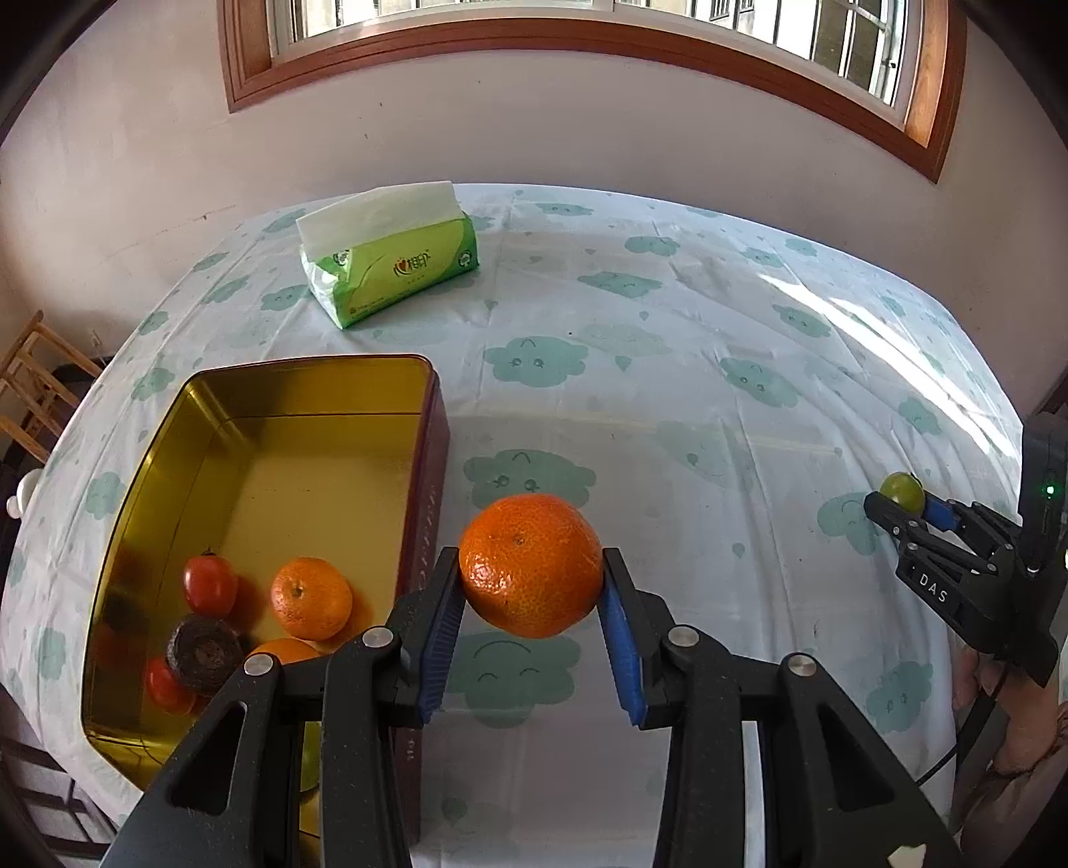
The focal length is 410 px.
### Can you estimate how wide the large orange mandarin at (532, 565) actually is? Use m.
0.037

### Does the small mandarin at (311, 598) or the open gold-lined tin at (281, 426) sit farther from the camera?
open gold-lined tin

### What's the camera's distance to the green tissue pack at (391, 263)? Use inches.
10.8

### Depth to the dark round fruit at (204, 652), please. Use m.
0.125

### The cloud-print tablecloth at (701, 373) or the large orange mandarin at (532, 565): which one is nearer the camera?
large orange mandarin

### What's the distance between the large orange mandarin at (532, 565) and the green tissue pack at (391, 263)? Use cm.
26.9

